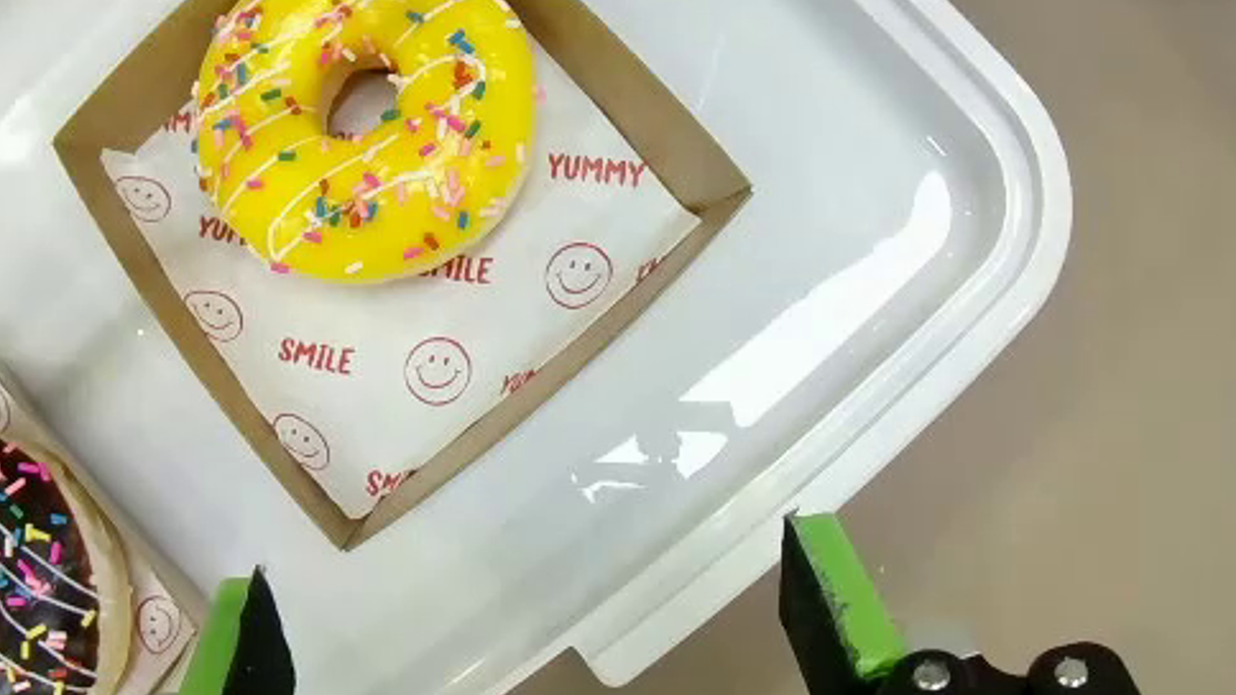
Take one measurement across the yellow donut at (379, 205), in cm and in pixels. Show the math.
Real span ≈ 8.7 cm
Opposite edges: (200, 108), (535, 108)
Apparent span = 535 - 200 = 335 px
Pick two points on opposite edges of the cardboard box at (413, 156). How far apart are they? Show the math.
Real span ≈ 13.5 cm
Opposite edges: (185, 360), (584, 5)
Apparent span = sqrt((584 - 185)^2 + (360 - 5)^2) = 534 px
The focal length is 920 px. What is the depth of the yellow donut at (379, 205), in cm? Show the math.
Distance = focal length * real span / apparent span = 920 * 8.7 / 335 = 23.9 cm
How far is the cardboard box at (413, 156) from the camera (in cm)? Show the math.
Distance = focal length * real span / apparent span = 920 * 13.5 / 534 = 23.3 cm
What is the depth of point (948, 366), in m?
0.20
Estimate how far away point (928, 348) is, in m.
0.21
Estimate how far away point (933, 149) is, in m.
0.22
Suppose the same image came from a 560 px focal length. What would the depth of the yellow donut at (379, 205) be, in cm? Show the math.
Distance = focal length * real span / apparent span = 560 * 8.7 / 335 = 14.5 cm
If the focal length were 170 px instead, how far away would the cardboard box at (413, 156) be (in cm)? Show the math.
Distance = focal length * real span / apparent span = 170 * 13.5 / 534 = 4.3 cm
